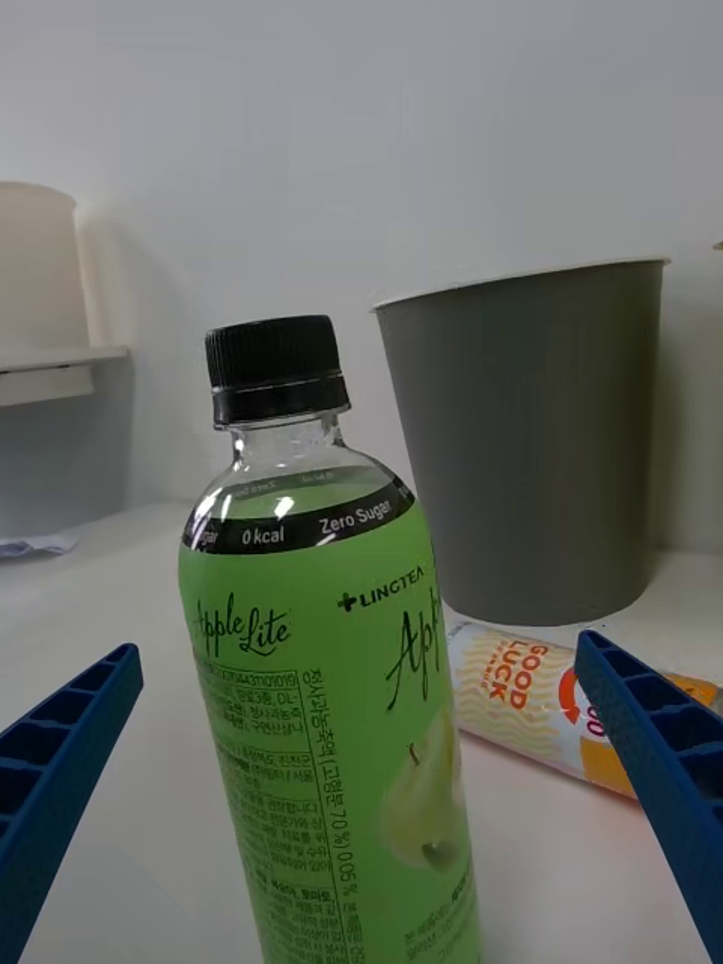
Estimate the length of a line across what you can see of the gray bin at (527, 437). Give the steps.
True size ≈ 16.3 cm
Opposite edges: (414, 470), (651, 433)
Apparent size = √((651 - 414)² + (470 - 433)²) = 240 px
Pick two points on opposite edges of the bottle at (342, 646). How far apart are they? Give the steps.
True size ≈ 5.8 cm
Opposite edges: (198, 669), (443, 630)
Apparent size = √((443 - 198)² + (669 - 630)²) = 248 px
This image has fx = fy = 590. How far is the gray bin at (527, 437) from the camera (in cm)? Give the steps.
Distance from the camera = focal length · true size / apparent size = 590 · 16.3 / 240 = 40.1 cm
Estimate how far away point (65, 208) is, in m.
0.870
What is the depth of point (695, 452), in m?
0.465
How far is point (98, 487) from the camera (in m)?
1.122
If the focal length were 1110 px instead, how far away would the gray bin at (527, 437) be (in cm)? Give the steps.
Distance from the camera = focal length · true size / apparent size = 1110 · 16.3 / 240 = 75.4 cm
